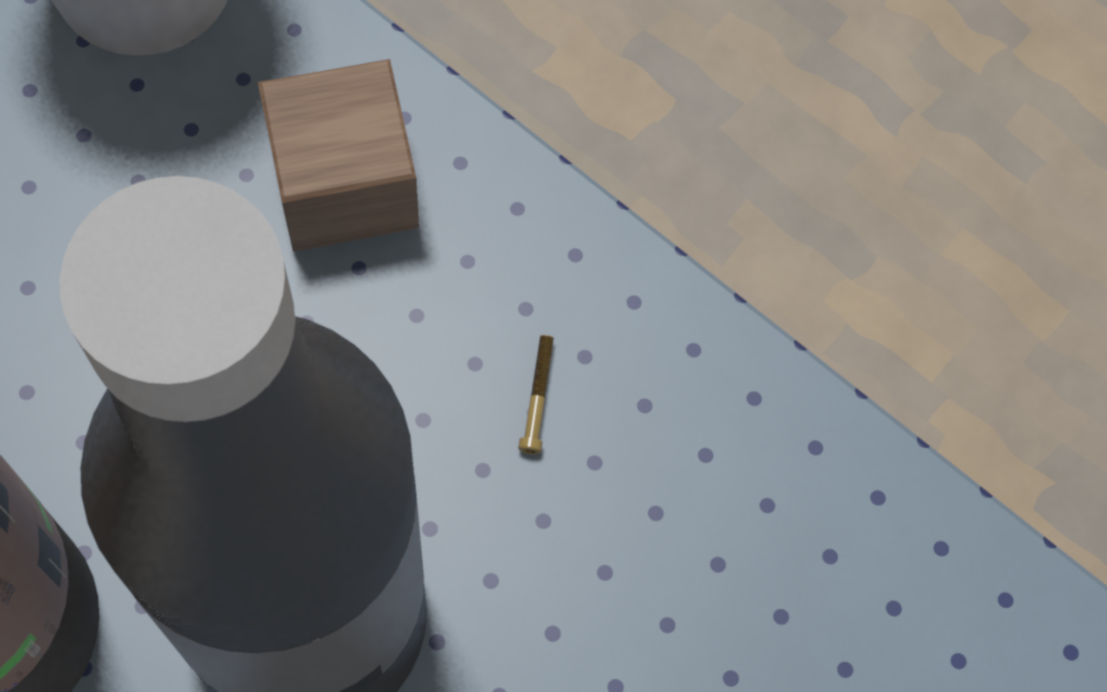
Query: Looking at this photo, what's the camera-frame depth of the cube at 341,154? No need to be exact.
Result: The depth is 47 centimeters.
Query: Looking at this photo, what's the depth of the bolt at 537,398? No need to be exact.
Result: The depth is 49 centimeters.
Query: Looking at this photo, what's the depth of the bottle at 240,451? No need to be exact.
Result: The depth is 28 centimeters.
